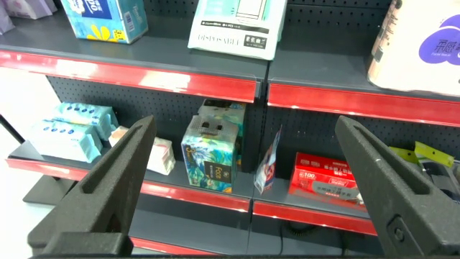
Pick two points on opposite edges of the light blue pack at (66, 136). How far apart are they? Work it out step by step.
Actual size ≈ 11.4 cm
Edge pixels: (63, 157), (69, 123)
Apparent size = √((69 - 63)² + (157 - 123)²) = 35 px
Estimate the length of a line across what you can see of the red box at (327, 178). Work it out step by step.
Actual size ≈ 10.5 cm
Edge pixels: (324, 195), (332, 159)
Apparent size = √((332 - 324)² + (195 - 159)²) = 37 px
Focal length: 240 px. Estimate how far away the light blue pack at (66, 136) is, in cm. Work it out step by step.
Distance = focal length × actual size / apparent size = 240 × 11.4 / 35 = 78.2 cm
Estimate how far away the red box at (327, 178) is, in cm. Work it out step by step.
Distance = focal length × actual size / apparent size = 240 × 10.5 / 37 = 68.1 cm
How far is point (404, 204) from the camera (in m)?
0.076
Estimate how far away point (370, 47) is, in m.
0.524
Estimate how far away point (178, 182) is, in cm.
71.5
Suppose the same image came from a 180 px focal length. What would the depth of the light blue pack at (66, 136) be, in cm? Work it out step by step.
Distance = focal length × actual size / apparent size = 180 × 11.4 / 35 = 58.6 cm
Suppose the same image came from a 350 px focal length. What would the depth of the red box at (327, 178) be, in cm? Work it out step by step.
Distance = focal length × actual size / apparent size = 350 × 10.5 / 37 = 99.3 cm
